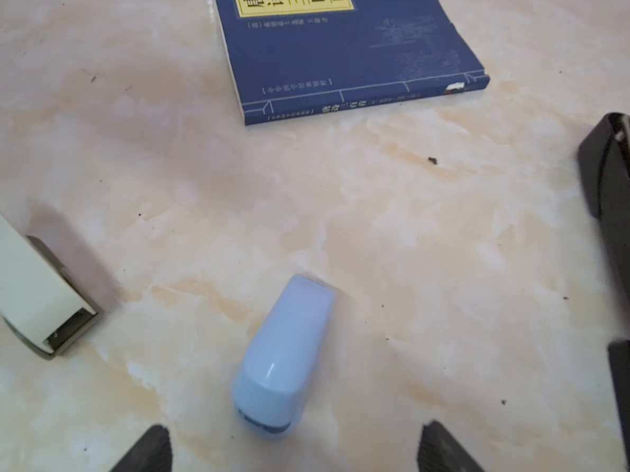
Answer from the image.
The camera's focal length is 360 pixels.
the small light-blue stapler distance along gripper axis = 3.4 cm.
